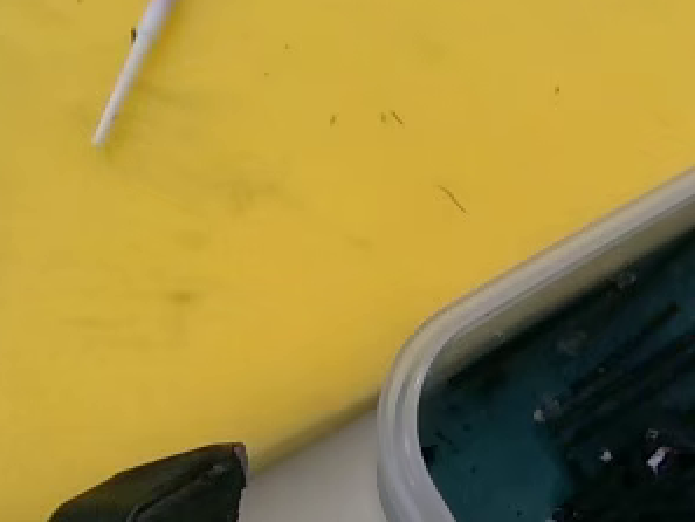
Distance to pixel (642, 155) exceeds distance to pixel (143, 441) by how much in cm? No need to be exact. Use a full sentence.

Compared with pixel (143, 441), pixel (642, 155) is farther from the lens by 4 centimeters.

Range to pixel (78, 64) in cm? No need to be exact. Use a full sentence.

The distance from the camera to pixel (78, 64) is 22 centimeters.

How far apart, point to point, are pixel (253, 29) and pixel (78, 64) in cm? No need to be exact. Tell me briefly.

Straight-line distance, pixel (253, 29) to pixel (78, 64): 4 centimeters.

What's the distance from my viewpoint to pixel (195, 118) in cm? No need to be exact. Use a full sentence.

The range from the camera to pixel (195, 118) is 22 centimeters.

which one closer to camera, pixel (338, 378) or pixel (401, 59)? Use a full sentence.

Between pixel (338, 378) and pixel (401, 59), the one closer to the camera is pixel (338, 378).

